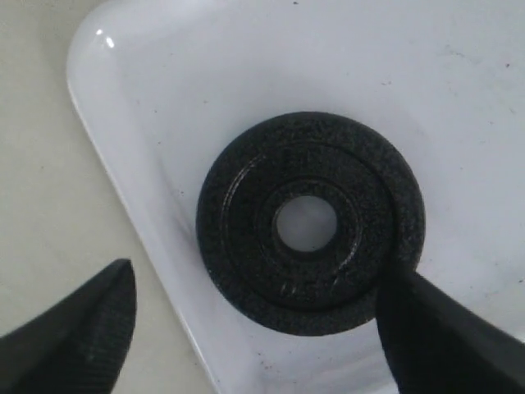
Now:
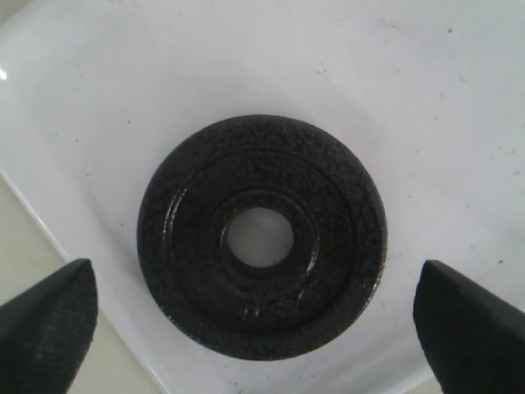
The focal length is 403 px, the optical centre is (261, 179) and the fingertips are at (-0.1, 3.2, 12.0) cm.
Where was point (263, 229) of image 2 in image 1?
[309, 217]
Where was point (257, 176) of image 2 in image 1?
[315, 168]
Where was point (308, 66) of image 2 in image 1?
[374, 76]
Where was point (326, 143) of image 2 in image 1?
[384, 147]
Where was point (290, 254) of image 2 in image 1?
[331, 243]
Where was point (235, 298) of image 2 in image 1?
[276, 273]
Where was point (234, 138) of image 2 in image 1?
[300, 130]
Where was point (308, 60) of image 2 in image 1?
[375, 71]
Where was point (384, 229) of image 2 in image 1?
[422, 232]
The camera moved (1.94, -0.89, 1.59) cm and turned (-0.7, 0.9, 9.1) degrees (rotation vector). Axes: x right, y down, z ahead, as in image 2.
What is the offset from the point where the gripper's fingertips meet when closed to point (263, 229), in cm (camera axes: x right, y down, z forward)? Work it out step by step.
In image 1: (309, 217)
Lens distortion: small
With the camera's turn undone = (309, 217) rotated by (0.7, -0.9, -9.1) degrees = (308, 204)
Parallax in x = 308 − 263 = 45 px
Pixels from centre = 308 − 261 = 47 px
Depth = (focal length × move right − pixels from centre × move ahead) / parallax = (403 × 1.94 − 47 × 1.59) / 45 = (781.82 − 74.73) / 45 = 707.09 / 45 = 15.7 cm
Right of the camera = (x − centre x) × depth / focal length = (263 − 261) × 15.7 / 403 = 0.1 cm
Down from the camera = (y − centre y) × depth / focal length = (229 − 179) × 15.7 / 403 = 1.9 cm
From the fingertips = (right, down, depth) − fingertips = (0.1, 1.9, 15.7) − (-0.1, 3.2, 12.0) = (0.2, -1.3, 3.7) cm
Between the fingers? no
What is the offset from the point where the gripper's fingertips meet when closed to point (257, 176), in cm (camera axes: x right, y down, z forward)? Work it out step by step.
In image 1: (315, 168)
Lens distortion: small
With the camera's turn undone = (315, 168) rotated by (0.7, -0.9, -9.1) degrees = (306, 155)
Parallax in x = 306 − 257 = 49 px
Pixels from centre = 306 − 261 = 45 px
Depth = (focal length × move right − pixels from centre × move ahead) / parallax = (403 × 1.94 − 45 × 1.59) / 49 = (781.82 − 71.55) / 49 = 710.27 / 49 = 14.5 cm
Right of the camera = (x − centre x) × depth / focal length = (257 − 261) × 14.5 / 403 = -0.1 cm
Down from the camera = (y − centre y) × depth / focal length = (176 − 179) × 14.5 / 403 = -0.1 cm
From the fingertips = (right, down, depth) − fingertips = (-0.1, -0.1, 14.5) − (-0.1, 3.2, 12.0) = (0.0, -3.3, 2.5) cm
Between the fingers? no
